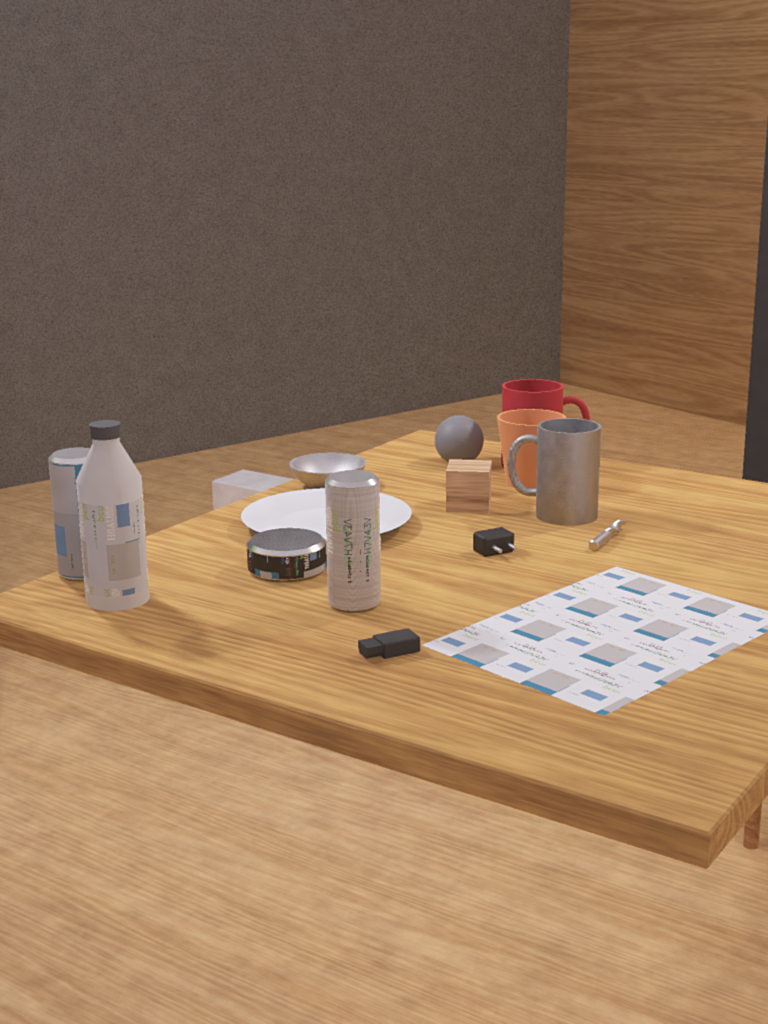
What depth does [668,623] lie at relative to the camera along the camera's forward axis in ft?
4.335

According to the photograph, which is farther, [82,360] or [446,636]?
[82,360]

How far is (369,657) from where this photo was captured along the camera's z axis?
1.245 meters

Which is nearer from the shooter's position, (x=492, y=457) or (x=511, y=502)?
(x=511, y=502)

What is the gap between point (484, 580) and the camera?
4.722ft

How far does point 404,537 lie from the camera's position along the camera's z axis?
1575 mm

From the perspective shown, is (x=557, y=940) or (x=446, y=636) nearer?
(x=446, y=636)

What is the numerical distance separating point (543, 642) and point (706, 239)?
4.504 m

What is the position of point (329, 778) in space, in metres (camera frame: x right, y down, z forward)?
(-0.110, 0.539, 2.785)

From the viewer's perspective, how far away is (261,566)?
1438 mm

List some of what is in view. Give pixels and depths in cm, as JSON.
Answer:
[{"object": "plug", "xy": [390, 644], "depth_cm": 124.5}, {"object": "mug", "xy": [563, 470], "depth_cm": 159.0}]

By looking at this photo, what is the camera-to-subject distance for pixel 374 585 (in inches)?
53.27

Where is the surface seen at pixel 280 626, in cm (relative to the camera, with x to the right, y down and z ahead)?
(-10.0, 11.0, 132.5)

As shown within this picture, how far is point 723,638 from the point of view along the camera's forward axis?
128.5cm

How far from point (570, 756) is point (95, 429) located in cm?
56.7

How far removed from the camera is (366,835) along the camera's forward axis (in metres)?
2.575

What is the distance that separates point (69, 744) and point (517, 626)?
1.848 metres

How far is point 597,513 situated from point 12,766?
1674mm
